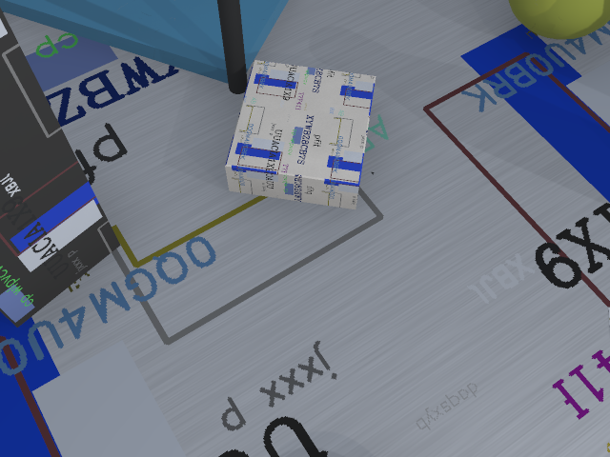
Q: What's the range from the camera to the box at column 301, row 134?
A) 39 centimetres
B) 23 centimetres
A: A) 39 centimetres
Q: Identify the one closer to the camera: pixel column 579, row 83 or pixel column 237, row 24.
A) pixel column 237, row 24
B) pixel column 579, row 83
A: A) pixel column 237, row 24
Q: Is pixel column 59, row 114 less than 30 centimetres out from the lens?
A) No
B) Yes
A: A) No
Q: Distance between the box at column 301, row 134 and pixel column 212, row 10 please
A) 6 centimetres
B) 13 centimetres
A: B) 13 centimetres
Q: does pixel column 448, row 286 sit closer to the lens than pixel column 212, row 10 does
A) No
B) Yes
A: B) Yes
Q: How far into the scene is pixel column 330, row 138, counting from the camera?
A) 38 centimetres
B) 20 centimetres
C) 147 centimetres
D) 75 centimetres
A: A) 38 centimetres
